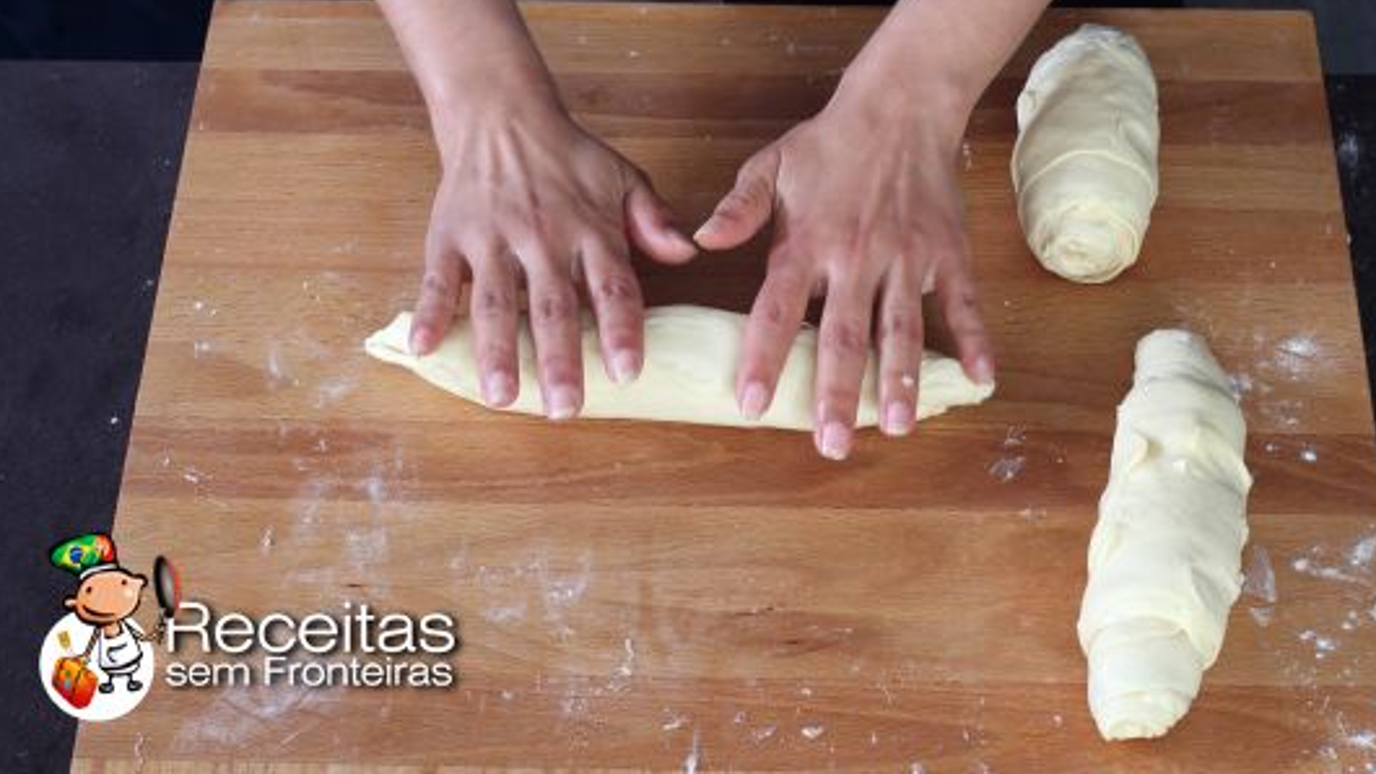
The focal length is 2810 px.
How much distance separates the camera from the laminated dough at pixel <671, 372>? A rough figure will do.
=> Roughly 1.4 m
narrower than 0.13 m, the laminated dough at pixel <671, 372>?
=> Yep
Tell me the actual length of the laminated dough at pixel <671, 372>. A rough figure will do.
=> Roughly 0.3 m
